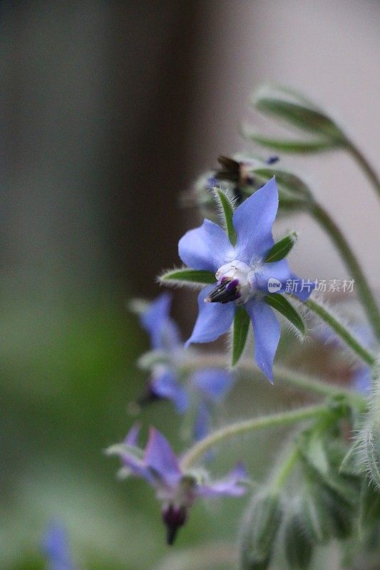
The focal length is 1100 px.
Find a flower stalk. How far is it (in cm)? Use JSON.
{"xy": [281, 377], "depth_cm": 15.9}
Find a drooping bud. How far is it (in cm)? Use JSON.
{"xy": [298, 119], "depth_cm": 17.3}
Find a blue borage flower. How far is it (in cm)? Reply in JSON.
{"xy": [241, 275], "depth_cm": 13.2}
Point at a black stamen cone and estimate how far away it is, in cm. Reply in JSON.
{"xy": [173, 521], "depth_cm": 15.4}
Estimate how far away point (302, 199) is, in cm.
15.4
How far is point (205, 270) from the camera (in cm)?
13.8
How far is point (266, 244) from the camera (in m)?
0.130
